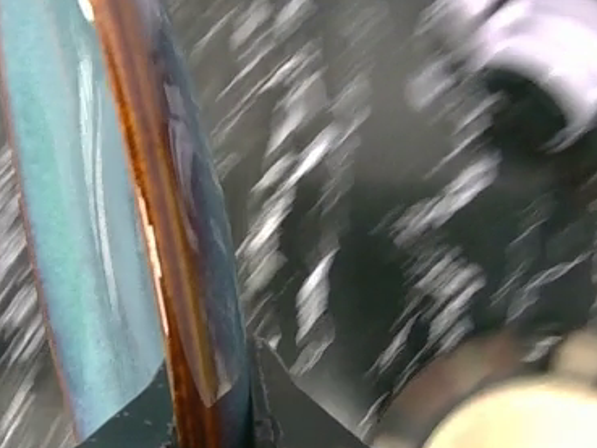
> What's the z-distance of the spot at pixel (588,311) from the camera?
16.6in
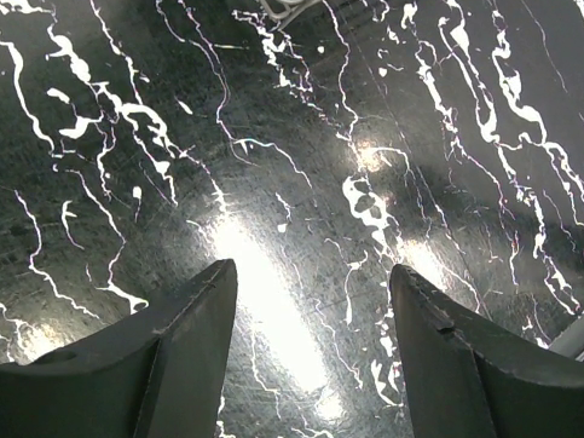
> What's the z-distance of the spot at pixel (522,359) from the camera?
2.9in
